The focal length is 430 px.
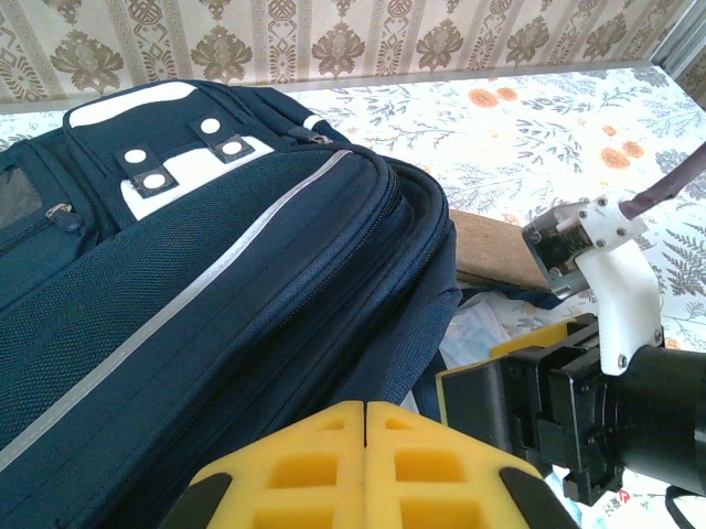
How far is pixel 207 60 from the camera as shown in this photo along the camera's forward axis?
0.498 meters

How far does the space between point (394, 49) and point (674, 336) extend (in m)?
0.459

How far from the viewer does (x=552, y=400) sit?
176 millimetres

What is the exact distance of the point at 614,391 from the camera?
0.177 m

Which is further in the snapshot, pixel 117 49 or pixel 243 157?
pixel 117 49

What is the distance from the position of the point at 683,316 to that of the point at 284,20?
528 mm

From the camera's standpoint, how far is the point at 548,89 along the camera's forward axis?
0.594m

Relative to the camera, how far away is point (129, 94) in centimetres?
37.7

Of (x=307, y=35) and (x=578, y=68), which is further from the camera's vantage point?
(x=578, y=68)

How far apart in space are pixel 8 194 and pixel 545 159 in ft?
1.742

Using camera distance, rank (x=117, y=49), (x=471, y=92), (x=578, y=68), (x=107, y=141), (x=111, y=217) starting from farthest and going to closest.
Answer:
(x=578, y=68)
(x=471, y=92)
(x=117, y=49)
(x=107, y=141)
(x=111, y=217)

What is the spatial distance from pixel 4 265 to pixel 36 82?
0.299 metres

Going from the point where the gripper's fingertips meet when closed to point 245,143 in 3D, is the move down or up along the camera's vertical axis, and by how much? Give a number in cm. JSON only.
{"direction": "up", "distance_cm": 12.6}

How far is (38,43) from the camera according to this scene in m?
0.432

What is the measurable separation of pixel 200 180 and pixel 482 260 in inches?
9.53

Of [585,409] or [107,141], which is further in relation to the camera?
[107,141]

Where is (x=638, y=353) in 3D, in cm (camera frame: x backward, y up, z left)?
(-17.9, -3.7, -11.8)

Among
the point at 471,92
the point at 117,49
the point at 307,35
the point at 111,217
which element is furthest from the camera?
the point at 471,92

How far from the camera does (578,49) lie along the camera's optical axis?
0.652 m

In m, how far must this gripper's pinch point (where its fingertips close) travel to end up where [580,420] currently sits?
0.119

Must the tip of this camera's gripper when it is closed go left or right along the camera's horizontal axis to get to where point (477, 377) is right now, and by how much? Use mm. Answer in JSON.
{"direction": "right", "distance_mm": 55}

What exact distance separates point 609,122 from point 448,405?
52.8cm

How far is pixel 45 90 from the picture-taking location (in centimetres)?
47.2

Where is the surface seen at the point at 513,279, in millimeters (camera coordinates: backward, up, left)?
(-383, -13, -140)

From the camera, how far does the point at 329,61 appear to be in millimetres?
545

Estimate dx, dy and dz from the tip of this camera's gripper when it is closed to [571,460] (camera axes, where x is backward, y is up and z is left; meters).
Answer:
(-0.078, -0.045, -0.085)

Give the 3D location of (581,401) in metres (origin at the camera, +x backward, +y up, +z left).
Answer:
(-0.170, -0.054, -0.090)
